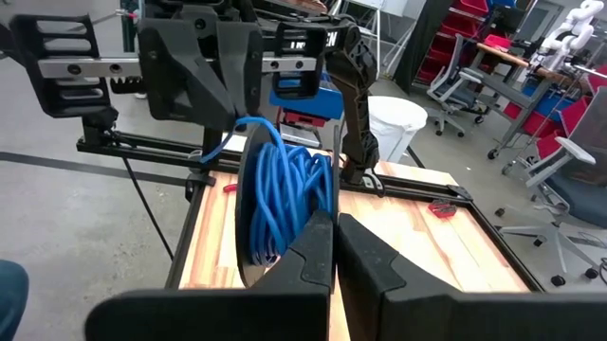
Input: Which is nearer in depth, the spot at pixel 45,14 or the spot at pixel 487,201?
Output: The spot at pixel 45,14.
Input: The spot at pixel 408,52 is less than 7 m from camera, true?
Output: Yes.
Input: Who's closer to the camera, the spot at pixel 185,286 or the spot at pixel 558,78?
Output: The spot at pixel 185,286.
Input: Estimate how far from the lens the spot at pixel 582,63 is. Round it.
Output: 2.8 m.
